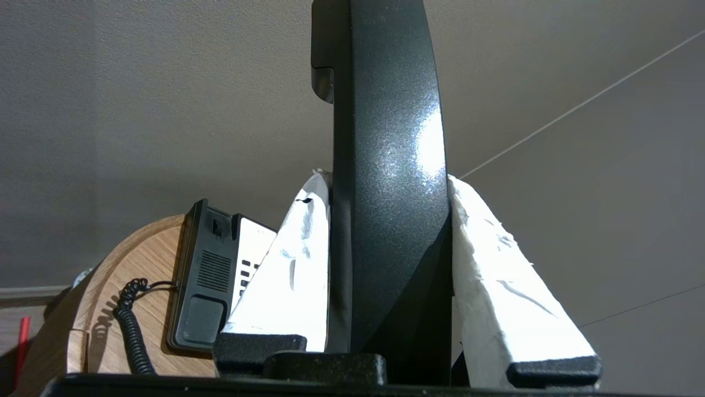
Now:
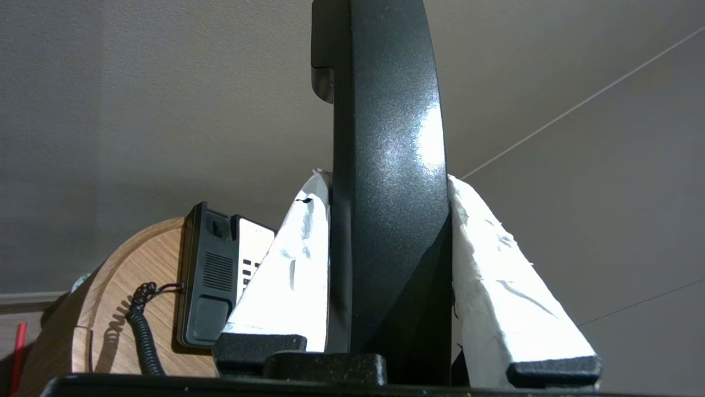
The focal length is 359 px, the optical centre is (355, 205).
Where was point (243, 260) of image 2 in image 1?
[242, 261]
